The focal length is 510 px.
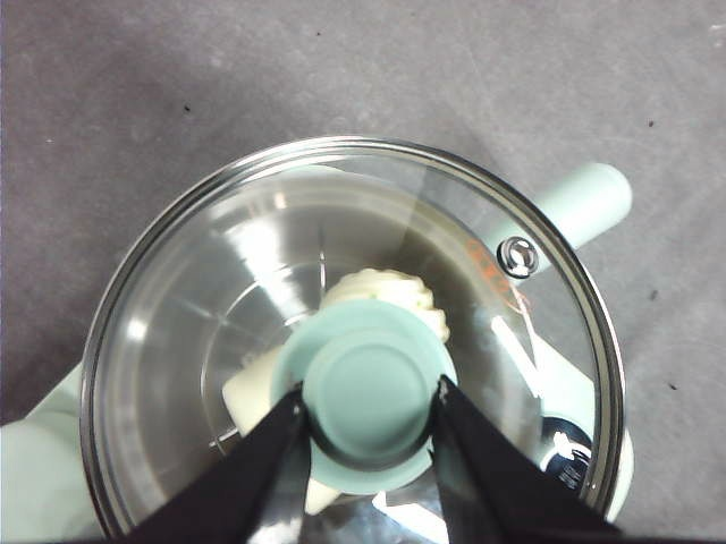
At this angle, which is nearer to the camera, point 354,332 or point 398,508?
point 354,332

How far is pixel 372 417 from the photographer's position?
0.342 ft

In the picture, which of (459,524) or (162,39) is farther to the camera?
(162,39)

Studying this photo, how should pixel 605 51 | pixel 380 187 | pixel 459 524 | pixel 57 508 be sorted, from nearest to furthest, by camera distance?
pixel 459 524, pixel 380 187, pixel 57 508, pixel 605 51

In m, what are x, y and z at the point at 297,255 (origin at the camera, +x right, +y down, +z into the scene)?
(-0.026, -0.006, 0.184)

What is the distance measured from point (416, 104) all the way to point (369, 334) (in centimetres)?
28.2

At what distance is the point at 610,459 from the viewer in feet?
0.48

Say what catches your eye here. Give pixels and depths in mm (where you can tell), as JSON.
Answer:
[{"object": "smooth bun", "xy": [251, 390], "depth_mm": 180}, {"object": "ridged bun", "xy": [390, 292]}]

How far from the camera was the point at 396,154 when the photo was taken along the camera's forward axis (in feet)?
0.54

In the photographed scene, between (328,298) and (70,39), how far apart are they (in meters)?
0.28

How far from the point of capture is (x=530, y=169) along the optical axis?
35.9 cm

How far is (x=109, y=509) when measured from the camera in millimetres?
141

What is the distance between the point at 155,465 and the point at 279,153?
0.334 ft

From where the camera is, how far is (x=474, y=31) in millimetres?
371

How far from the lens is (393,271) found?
0.19 m

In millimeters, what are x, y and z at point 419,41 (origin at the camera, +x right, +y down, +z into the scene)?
(34, -163, 365)

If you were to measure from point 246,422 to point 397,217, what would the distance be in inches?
3.40

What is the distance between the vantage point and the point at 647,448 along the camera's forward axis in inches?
13.29
